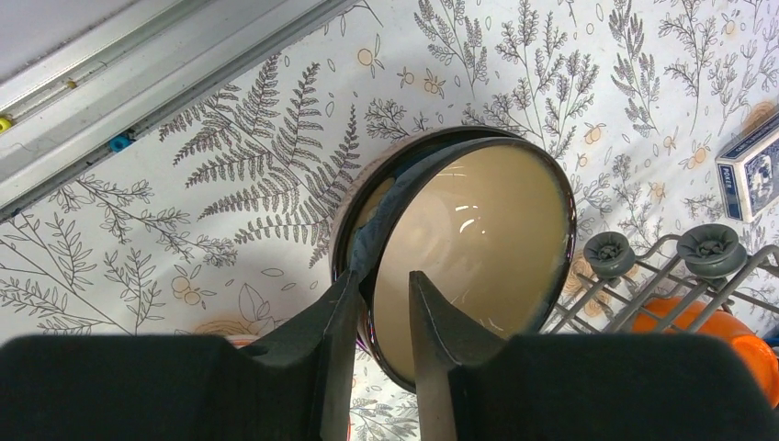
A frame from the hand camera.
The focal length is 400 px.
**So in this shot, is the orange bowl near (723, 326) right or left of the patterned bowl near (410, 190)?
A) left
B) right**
B)

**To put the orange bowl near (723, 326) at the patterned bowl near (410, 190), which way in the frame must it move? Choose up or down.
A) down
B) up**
B)

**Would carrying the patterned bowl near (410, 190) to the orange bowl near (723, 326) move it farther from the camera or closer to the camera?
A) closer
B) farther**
B)

